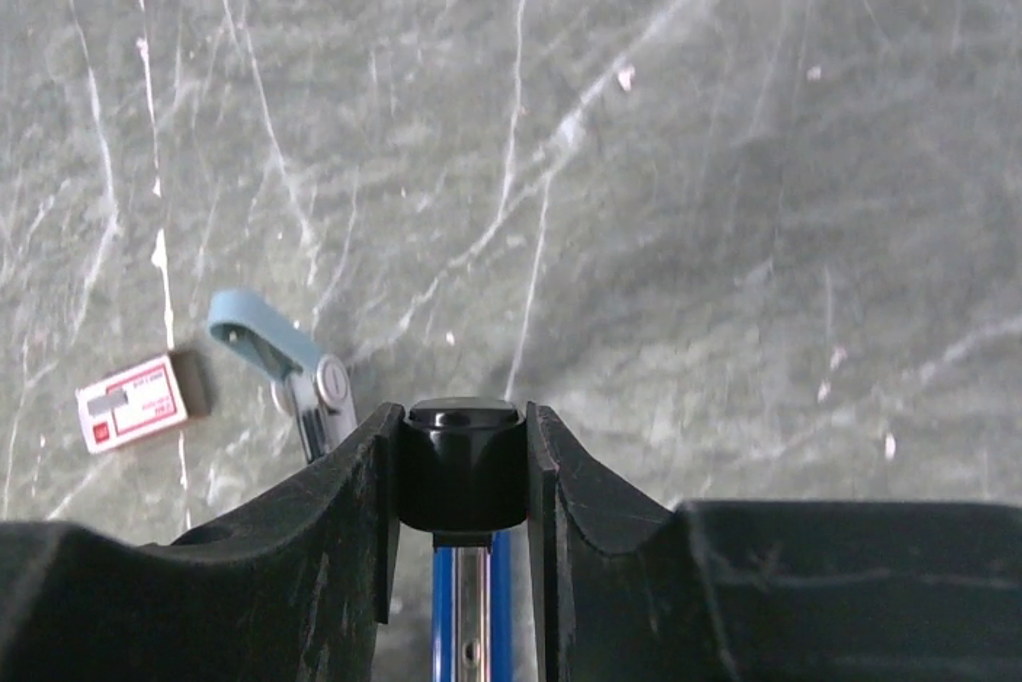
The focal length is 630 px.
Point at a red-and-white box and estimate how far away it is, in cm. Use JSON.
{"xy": [144, 400], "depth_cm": 32.9}
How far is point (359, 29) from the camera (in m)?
0.319
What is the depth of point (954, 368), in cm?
24.1
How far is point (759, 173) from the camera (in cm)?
26.3
